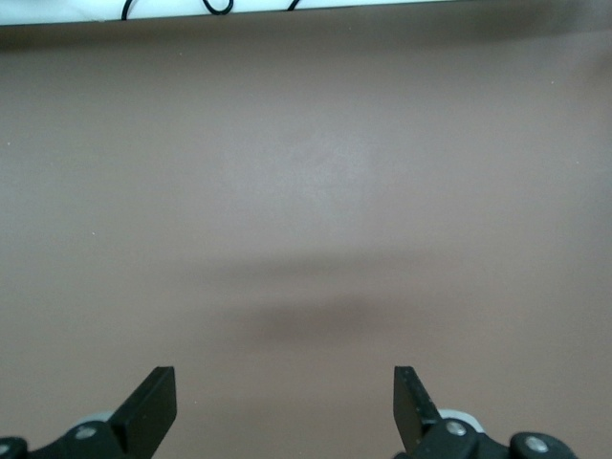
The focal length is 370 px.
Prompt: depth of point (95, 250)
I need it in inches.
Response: 20.9

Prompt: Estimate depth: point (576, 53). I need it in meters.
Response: 0.502

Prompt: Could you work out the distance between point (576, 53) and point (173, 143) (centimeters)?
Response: 56.8

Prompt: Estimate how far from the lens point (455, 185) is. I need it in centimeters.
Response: 51.5

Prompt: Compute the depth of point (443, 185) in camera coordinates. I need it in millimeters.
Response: 516

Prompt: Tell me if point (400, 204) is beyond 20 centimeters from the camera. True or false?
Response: true

